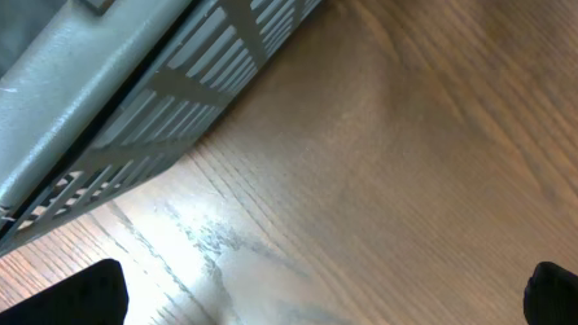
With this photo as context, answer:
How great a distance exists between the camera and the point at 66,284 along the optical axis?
86 millimetres

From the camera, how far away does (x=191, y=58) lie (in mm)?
153

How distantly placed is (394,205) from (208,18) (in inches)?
10.01

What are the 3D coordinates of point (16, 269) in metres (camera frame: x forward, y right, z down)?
(0.367, -0.223, 0.088)

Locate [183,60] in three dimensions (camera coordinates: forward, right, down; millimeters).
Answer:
(147, -36, -35)

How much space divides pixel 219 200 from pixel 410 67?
0.192 m

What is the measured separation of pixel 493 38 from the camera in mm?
336

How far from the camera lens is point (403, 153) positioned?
34.4 cm

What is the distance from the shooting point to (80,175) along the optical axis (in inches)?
6.24

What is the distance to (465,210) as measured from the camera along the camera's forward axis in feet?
1.123

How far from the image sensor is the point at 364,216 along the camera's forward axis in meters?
0.348

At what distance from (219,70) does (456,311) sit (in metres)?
0.280

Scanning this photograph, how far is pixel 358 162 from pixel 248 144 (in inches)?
3.62

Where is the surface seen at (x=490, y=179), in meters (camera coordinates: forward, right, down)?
(0.340, 0.169, 0.014)

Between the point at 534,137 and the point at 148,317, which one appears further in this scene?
the point at 148,317

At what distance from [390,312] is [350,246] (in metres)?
0.064

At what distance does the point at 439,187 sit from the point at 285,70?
0.527 feet

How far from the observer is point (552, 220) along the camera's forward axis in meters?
0.338

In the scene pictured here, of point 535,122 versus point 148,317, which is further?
point 148,317

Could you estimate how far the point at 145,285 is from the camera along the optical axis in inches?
14.21
